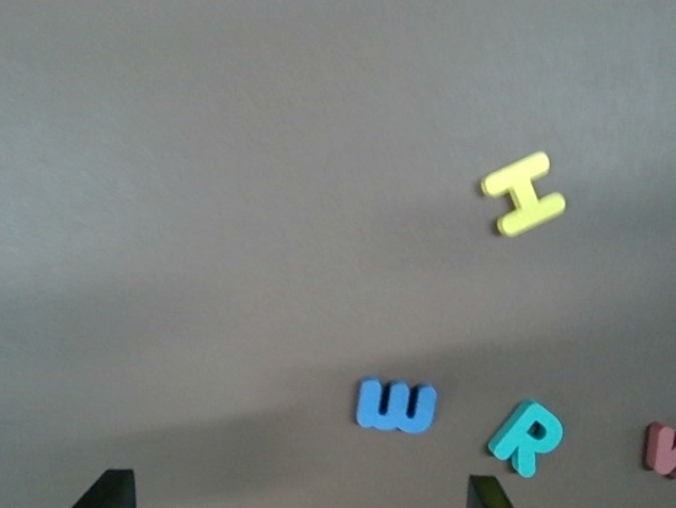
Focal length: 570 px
Can you tell how far the surface at (x=140, y=61) is from the camera (centimeters)? Round it. Answer in JSON.

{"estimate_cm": 26}

The surface at (x=137, y=466) — depth (centimeters)? Round it. Answer in JSON.

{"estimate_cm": 27}

Please tell me the depth of the surface at (x=586, y=8) as seen from the camera. Report lengths in centimeters. Round it. Answer in JSON.

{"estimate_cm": 27}

